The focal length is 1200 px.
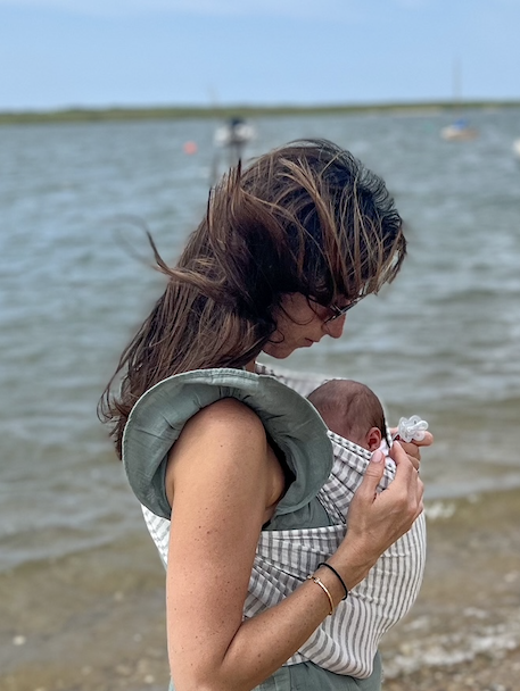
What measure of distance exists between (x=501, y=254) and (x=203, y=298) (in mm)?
25573

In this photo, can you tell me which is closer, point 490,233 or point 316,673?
point 316,673

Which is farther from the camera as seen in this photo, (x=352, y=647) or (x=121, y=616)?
(x=121, y=616)

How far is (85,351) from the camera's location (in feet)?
56.0

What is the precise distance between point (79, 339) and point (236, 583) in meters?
16.4

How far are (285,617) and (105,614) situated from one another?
5708 millimetres

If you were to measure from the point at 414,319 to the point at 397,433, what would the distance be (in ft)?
54.1

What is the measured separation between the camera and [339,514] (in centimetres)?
205

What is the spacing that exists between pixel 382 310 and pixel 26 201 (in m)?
30.6

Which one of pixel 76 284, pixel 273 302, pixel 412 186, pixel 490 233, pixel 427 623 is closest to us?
pixel 273 302

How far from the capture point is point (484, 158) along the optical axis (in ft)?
251

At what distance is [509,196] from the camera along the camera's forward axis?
45.1 m

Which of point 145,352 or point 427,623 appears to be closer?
point 145,352

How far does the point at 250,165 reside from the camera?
1.97m

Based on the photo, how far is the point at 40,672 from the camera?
662 cm

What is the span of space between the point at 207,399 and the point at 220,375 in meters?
0.06

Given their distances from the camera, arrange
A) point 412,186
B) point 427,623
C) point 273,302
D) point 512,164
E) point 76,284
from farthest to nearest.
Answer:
point 512,164 → point 412,186 → point 76,284 → point 427,623 → point 273,302

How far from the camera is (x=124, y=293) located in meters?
23.1

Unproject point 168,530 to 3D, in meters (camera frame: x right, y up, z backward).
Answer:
(-0.16, -0.32, -2.06)

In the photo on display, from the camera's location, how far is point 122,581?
795cm

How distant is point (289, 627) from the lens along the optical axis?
192 centimetres

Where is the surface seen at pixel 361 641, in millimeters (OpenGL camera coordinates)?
(185, -541, -2163)

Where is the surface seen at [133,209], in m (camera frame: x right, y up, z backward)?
(-4.55, 4.90, -43.80)
